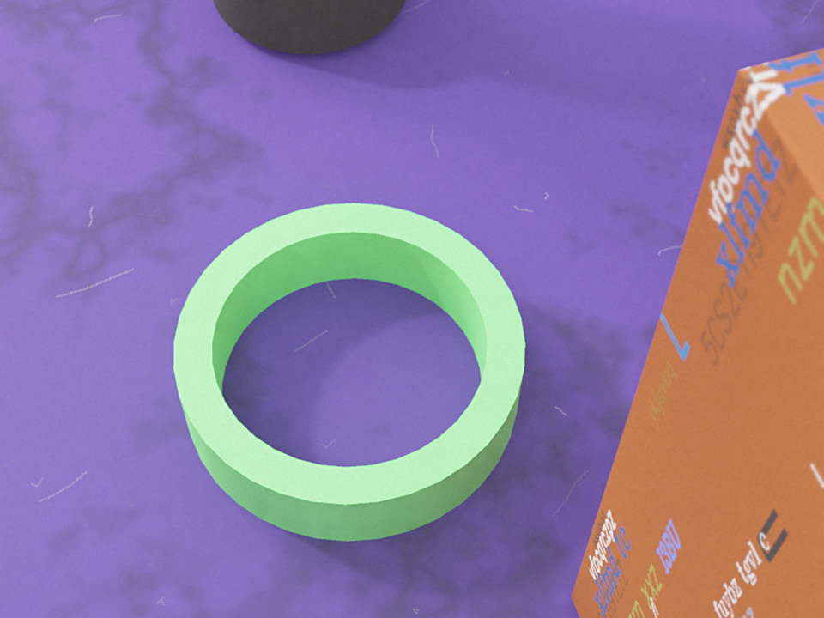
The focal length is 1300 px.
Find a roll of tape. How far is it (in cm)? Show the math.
Position in the image: (322, 258)
Endpoints: (175, 372), (523, 372)
Size in the image = 523 - 175 = 348 px
Actual size ~ 9.5 cm
Distance from the camera = focal length * actual size / size in the image = 1300 * 9.5 / 348 = 35.5 cm
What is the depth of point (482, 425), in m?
0.345
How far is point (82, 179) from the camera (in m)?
0.419
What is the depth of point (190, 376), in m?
0.352
